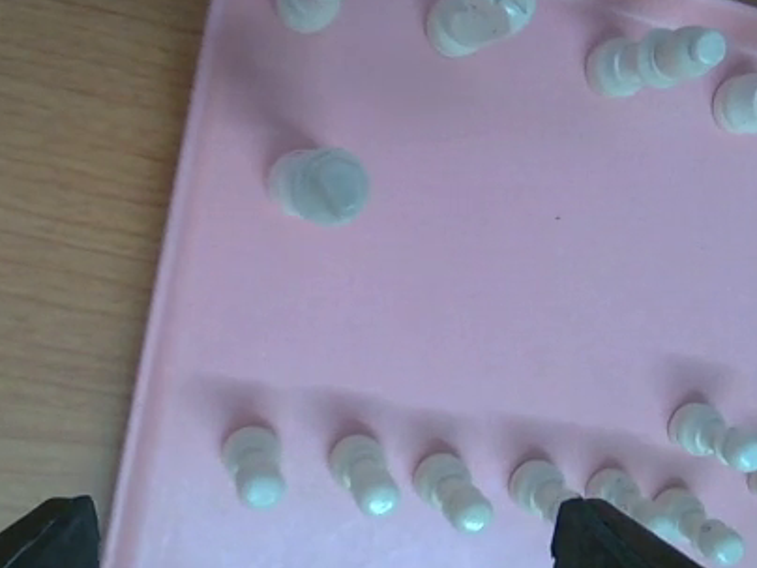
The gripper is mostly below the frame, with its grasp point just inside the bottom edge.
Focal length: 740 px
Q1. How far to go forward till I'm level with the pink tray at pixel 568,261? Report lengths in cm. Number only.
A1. 12.5

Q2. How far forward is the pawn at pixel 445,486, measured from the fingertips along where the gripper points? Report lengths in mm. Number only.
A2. 91

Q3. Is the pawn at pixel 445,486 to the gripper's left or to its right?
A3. right

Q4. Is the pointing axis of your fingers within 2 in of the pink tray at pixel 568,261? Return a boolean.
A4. false

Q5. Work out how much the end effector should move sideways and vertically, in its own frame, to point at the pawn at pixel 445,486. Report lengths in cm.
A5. right by 3.3, down by 6.8

